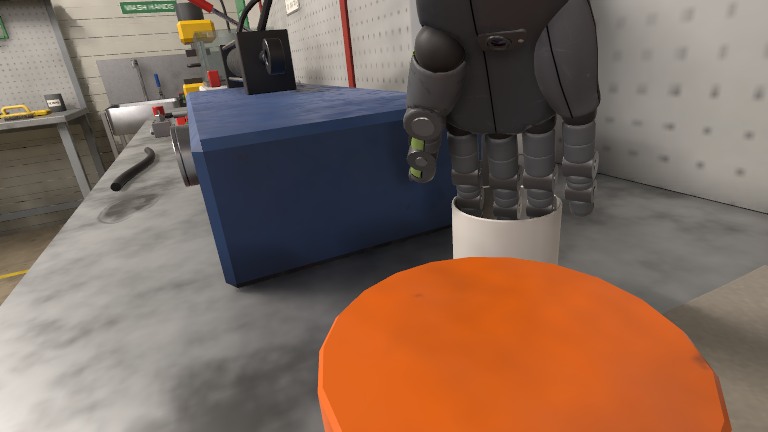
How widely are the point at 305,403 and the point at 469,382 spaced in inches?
6.84

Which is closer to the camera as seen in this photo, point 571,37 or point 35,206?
point 571,37

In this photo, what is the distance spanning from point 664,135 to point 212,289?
0.509 metres

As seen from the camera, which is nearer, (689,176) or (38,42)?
(689,176)

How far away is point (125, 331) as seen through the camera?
0.309 meters

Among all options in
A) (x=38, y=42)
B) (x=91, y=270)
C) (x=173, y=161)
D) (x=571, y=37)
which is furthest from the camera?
(x=38, y=42)

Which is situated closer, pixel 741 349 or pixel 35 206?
pixel 741 349

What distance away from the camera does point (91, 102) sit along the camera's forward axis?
3162 millimetres

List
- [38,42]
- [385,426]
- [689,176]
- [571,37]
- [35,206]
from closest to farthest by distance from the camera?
[385,426] < [571,37] < [689,176] < [38,42] < [35,206]

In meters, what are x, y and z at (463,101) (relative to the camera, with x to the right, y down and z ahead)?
(0.042, -0.060, 0.213)

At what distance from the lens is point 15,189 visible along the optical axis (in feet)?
10.255

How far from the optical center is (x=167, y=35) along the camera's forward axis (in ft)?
10.637

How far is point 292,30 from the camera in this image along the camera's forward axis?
1.819 metres

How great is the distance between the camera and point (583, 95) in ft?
0.610

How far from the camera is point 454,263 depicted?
0.423ft

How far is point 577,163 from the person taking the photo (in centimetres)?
21.4

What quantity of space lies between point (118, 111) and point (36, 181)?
1.096 meters

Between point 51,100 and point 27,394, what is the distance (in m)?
3.444

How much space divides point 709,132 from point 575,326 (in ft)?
1.498

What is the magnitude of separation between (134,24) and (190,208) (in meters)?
3.369

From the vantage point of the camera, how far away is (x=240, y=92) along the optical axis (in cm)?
84.8

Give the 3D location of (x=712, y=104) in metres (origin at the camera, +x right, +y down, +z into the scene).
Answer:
(0.336, -0.114, 0.417)

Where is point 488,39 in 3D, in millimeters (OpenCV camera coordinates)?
(45, -76, 175)
